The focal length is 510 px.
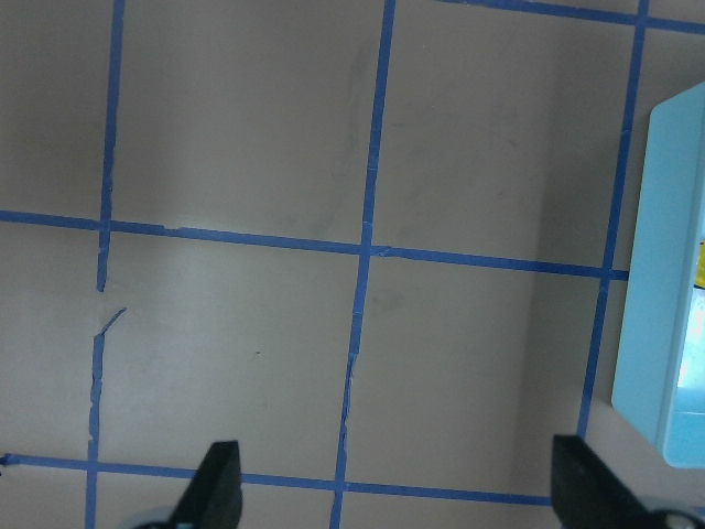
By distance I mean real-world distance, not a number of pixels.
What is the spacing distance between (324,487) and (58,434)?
0.881ft

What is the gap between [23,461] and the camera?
0.502 metres

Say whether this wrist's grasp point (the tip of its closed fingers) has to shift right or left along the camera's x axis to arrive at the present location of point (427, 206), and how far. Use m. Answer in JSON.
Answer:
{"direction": "right", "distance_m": 0.056}

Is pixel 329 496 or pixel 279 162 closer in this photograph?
pixel 279 162

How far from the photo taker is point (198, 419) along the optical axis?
50.5 cm

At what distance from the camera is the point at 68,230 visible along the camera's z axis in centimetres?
48.0

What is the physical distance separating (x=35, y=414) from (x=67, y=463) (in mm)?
58

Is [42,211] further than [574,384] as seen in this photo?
No

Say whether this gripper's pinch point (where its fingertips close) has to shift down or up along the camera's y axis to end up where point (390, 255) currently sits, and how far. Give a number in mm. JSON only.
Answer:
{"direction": "up", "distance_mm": 66}

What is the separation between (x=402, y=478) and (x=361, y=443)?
0.187 ft

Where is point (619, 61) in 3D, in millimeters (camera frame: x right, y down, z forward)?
(248, -191, 484)

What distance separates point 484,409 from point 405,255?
17.7 centimetres

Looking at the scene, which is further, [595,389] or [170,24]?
[595,389]

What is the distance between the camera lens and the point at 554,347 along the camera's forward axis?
20.17 inches

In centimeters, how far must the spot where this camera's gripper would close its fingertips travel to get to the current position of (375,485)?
39.8

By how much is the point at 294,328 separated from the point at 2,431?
1.003ft

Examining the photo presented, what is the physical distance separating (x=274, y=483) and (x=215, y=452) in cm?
41.9

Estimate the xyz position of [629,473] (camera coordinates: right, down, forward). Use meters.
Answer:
(0.283, 0.222, 0.530)

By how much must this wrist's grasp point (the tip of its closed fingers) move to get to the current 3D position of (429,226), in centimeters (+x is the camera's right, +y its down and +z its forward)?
(5.7, -9.4, 33.4)

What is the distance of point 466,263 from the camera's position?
499 millimetres

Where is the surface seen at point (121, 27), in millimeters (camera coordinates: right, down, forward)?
(-217, -214, 463)

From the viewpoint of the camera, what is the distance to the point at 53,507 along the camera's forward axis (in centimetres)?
50.9

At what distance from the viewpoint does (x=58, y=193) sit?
0.476 meters

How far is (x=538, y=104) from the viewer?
48.5 cm

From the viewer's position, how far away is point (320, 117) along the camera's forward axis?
0.479 m
